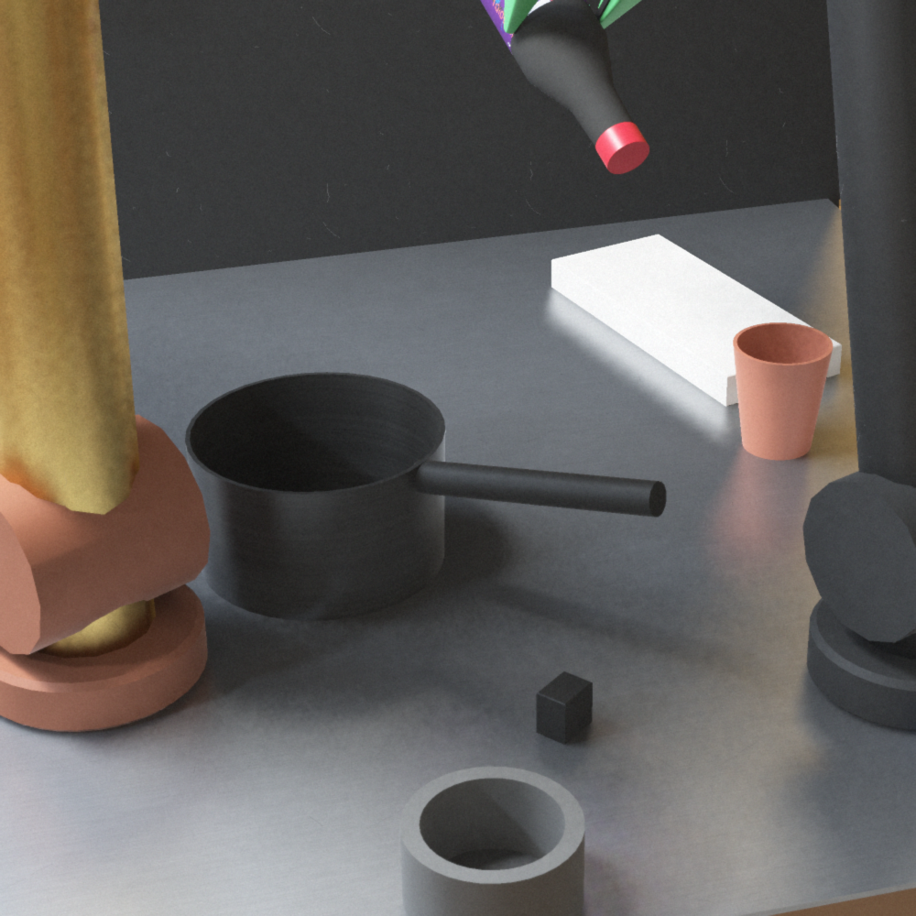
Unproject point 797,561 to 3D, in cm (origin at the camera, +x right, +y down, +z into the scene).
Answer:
(22.6, 6.9, 141.4)

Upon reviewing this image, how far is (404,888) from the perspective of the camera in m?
1.106

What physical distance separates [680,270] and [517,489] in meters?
0.524

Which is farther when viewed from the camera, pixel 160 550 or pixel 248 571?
pixel 248 571

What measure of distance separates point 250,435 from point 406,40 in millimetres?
491

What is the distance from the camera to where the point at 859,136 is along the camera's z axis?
114.6 cm

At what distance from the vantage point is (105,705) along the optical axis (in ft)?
4.099

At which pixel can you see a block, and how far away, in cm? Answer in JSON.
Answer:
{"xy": [564, 707], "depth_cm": 122.6}

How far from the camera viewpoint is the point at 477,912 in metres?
1.069

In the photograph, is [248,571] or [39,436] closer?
[39,436]

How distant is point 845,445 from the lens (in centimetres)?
155.4

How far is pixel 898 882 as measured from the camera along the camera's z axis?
1.127 metres

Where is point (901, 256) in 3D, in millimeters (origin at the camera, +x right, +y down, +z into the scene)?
(242, -110, 1157)

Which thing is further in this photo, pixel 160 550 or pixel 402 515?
pixel 402 515

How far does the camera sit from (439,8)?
179.6cm

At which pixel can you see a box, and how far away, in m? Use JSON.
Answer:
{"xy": [671, 308], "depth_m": 1.707}

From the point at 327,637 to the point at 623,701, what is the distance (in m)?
0.196

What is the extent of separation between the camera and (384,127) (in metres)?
1.834

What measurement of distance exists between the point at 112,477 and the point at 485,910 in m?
0.340
